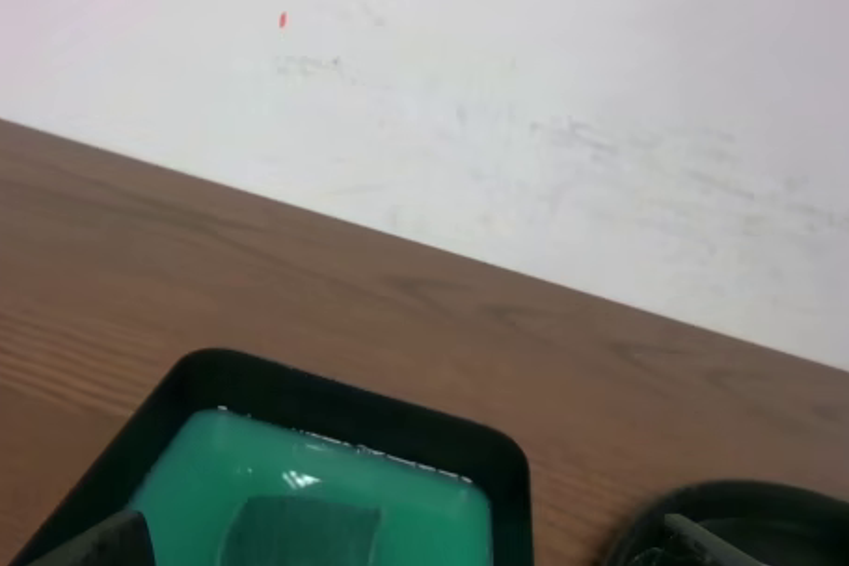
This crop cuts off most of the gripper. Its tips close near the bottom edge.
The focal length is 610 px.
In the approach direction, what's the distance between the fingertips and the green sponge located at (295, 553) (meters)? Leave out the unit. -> 0.112
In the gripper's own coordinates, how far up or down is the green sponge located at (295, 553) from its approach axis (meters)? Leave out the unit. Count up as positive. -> -0.119
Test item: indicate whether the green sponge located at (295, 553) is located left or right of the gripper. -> left
